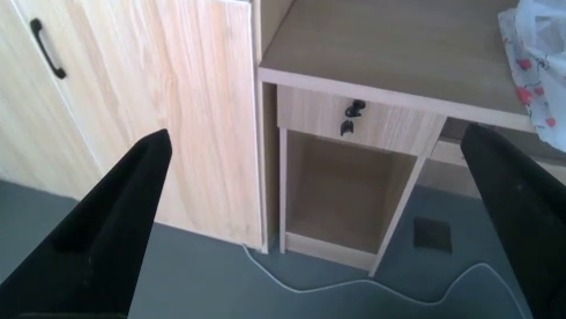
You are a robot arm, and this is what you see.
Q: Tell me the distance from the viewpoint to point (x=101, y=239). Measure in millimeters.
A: Around 86 mm.
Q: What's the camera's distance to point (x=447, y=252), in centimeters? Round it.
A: Around 114 cm.
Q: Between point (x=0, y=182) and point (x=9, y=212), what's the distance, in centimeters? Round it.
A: Around 14 cm.
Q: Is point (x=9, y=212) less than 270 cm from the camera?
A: Yep.
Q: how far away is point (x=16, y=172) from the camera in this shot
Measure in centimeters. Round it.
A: Around 116 cm.
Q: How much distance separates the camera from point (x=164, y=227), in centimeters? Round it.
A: Around 119 cm.
